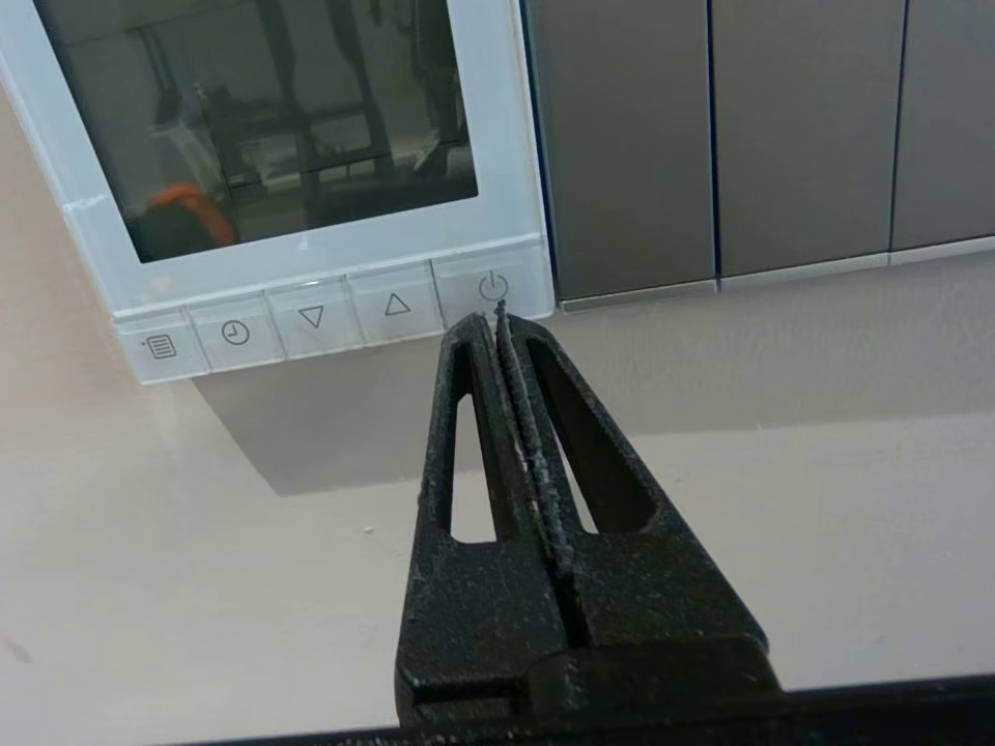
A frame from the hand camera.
### Grasp planning: width of the buttons located at column 336, row 315?
0.015m

### How far does the buttons located at column 336, row 315 lie from the point of view of this shot?
A) 0.124m B) 0.267m
A

